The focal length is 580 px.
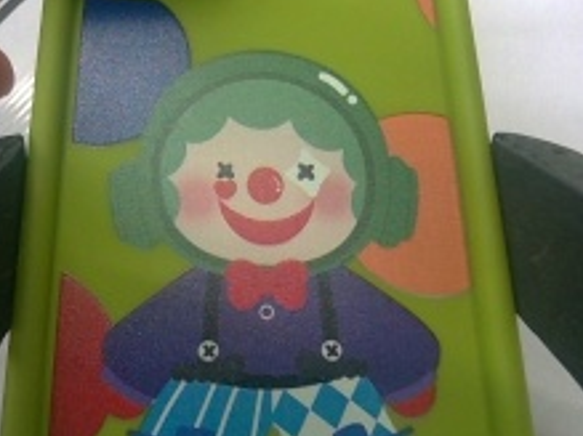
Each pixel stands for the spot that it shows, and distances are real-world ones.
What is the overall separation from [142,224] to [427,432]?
4.6cm

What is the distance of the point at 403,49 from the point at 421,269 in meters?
0.035

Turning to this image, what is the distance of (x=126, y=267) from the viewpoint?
3.10 inches

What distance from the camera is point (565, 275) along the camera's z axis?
0.078 m

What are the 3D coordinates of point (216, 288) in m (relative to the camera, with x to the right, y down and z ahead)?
(-0.010, 0.010, 0.080)

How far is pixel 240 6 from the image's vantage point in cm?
9.1

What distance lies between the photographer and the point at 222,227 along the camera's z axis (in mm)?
82

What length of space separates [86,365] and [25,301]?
0.012 meters

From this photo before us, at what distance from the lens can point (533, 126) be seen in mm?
179

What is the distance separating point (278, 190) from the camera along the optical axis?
0.084 m

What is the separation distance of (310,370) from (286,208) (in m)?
0.022

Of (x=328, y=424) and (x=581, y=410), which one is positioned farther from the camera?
(x=581, y=410)

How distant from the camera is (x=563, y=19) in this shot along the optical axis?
19.9 centimetres

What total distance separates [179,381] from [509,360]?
0.143ft

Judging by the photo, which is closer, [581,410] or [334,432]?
[334,432]

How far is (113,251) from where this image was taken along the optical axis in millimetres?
79

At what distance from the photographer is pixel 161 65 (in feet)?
0.285

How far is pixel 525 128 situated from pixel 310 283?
0.123 metres

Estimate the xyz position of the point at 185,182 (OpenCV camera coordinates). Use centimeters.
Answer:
(-1.6, -0.5, 8.3)

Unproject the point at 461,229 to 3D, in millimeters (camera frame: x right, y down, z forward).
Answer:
(24, 2, 86)

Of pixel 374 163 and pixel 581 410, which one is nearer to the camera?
pixel 374 163
